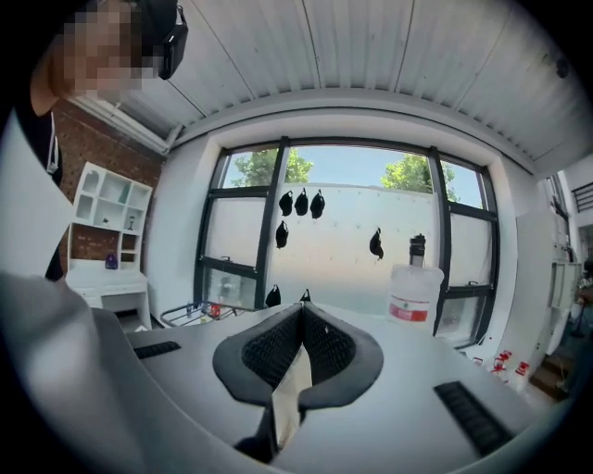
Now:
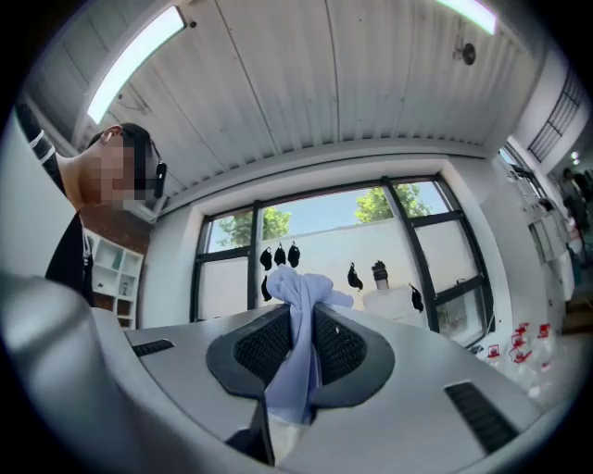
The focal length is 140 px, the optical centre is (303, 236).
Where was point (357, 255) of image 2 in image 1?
[384, 222]
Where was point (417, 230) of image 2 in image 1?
[452, 215]
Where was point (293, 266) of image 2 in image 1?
[314, 216]
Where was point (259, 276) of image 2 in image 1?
[276, 220]
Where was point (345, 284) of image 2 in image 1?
[366, 249]
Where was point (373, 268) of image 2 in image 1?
[412, 241]
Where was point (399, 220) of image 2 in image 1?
[438, 199]
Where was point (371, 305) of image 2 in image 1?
[399, 280]
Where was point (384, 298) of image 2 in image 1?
[416, 276]
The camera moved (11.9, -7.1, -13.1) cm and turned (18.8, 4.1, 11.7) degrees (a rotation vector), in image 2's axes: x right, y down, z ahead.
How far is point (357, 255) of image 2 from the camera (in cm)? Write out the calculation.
Match in image 1: (384, 222)
Lens distortion: too large to triangulate
Depth ≈ 136.2 cm
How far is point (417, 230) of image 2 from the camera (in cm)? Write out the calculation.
Match in image 1: (452, 215)
Lens distortion: too large to triangulate
Depth ≈ 129.4 cm
